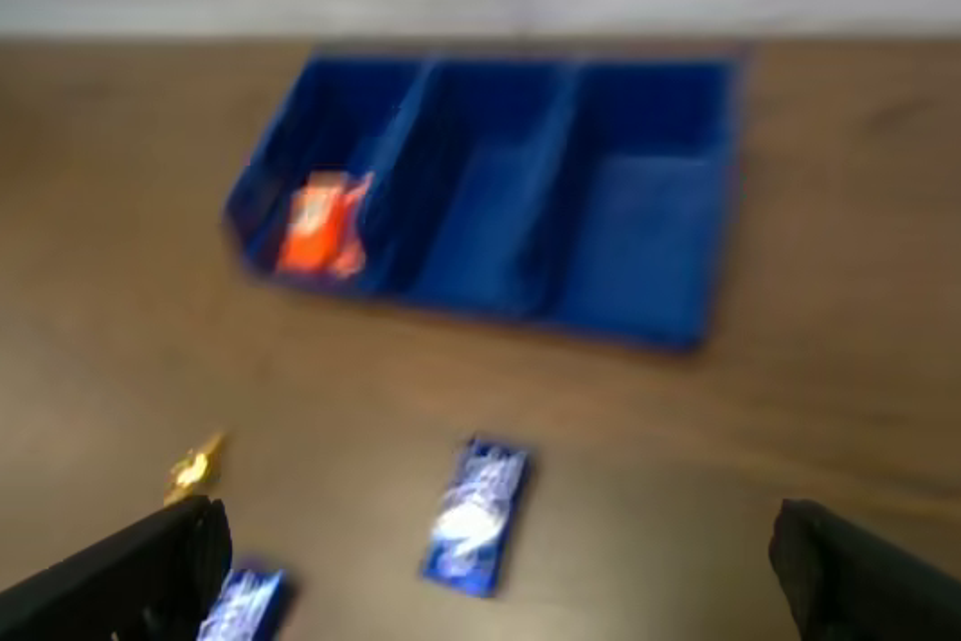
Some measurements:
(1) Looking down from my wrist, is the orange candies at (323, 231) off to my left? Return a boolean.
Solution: True
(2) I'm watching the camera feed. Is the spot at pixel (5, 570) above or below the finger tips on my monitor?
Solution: In the picture, the spot at pixel (5, 570) is below the finger tips.
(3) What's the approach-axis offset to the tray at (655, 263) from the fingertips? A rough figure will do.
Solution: That'd be 28 centimeters.
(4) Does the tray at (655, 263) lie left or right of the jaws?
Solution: Confirmed: right.
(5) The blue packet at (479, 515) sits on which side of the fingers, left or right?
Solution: Left.
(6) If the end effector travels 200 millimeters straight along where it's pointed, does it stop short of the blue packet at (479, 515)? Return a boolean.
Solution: False
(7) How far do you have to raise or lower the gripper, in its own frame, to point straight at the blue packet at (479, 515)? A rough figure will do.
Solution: The up/down offset of the blue packet at (479, 515) from the tool axis, in gripper coordinates, is 16 centimeters down.
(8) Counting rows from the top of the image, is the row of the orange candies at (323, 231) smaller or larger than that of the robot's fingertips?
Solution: The row number is smaller for the orange candies at (323, 231).
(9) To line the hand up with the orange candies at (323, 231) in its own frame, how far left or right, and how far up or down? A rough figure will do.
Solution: It's 13 centimeters to the left and 7 centimeters down in the gripper's frame.
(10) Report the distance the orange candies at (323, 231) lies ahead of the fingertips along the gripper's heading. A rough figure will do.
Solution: 32 centimeters along the approach axis.
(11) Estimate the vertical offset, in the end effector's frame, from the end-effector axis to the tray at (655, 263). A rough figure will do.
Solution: In the end effector's frame, the vertical correction needed to align with the tray at (655, 263) is 7 centimeters down.
